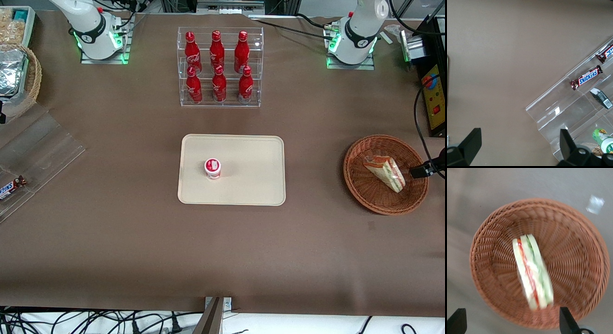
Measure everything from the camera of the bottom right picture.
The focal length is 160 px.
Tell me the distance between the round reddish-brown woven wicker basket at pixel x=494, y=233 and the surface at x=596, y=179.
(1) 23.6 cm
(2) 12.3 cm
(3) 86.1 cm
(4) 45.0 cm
(1) 23.6 cm
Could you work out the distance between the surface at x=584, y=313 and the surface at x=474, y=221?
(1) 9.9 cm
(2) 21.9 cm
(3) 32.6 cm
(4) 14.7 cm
(3) 32.6 cm
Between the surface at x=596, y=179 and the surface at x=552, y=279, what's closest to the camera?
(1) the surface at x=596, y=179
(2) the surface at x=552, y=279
(1) the surface at x=596, y=179
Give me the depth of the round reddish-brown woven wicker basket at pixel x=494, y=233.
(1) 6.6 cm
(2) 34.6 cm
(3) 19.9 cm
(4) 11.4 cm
(2) 34.6 cm
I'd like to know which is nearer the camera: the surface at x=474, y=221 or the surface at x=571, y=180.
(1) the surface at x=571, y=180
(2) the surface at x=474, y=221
(1) the surface at x=571, y=180
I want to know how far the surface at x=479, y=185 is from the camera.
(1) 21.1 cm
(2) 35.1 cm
(2) 35.1 cm
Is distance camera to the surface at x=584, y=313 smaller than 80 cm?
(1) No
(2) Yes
(2) Yes
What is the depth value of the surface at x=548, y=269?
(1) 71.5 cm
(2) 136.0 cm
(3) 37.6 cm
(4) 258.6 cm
(3) 37.6 cm
